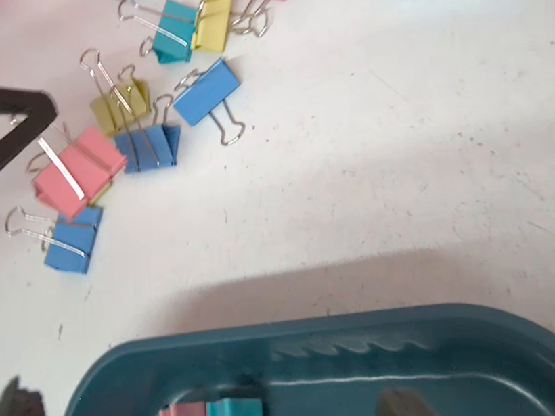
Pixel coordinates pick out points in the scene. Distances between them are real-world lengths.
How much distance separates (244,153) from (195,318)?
114mm

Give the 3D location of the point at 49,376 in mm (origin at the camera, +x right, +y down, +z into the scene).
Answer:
(-180, 122, 349)

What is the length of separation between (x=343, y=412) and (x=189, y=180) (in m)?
0.18

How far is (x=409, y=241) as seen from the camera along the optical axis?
265mm

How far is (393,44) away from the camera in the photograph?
308 millimetres

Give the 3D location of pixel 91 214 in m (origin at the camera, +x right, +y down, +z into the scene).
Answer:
(-0.160, 0.005, 0.373)

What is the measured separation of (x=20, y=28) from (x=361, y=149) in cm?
52.8

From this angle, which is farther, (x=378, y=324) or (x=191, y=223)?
(x=191, y=223)

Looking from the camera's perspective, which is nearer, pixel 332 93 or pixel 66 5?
pixel 332 93

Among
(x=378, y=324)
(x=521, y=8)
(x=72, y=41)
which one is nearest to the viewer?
(x=378, y=324)

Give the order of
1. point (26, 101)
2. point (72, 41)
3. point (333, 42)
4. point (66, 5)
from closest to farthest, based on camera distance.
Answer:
point (26, 101) → point (333, 42) → point (72, 41) → point (66, 5)

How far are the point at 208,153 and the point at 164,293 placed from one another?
4.10 inches

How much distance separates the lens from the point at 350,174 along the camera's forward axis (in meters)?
0.29

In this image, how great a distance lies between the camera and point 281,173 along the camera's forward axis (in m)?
0.32

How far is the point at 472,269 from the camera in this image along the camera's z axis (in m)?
0.25

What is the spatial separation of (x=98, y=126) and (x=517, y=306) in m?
0.36

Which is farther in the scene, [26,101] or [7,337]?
[7,337]

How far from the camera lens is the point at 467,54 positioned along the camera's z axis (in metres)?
0.28

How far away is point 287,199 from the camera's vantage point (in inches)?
12.09

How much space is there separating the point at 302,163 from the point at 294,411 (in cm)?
14.0

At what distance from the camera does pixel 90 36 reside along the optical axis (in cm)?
48.1

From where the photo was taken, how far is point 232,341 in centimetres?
21.7

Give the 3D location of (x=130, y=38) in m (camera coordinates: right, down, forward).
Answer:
(-0.155, -0.165, 0.445)
